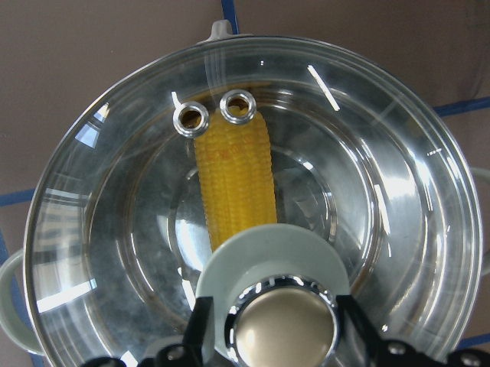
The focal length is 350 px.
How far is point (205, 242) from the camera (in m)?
0.288
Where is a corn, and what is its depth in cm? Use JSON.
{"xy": [232, 152], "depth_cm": 22.5}
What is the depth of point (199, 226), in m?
0.286
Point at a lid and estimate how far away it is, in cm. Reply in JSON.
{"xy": [370, 170], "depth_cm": 25.2}
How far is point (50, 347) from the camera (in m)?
0.184
